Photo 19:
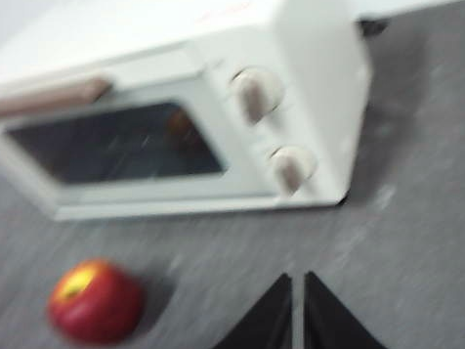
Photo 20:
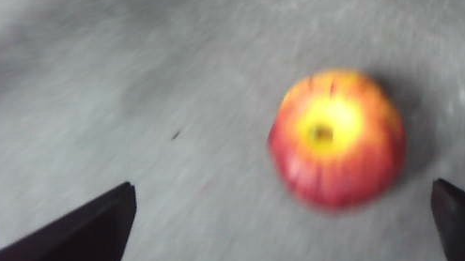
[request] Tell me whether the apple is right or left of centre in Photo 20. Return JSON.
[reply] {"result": "right"}
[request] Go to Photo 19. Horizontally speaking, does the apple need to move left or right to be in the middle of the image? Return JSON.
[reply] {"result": "right"}
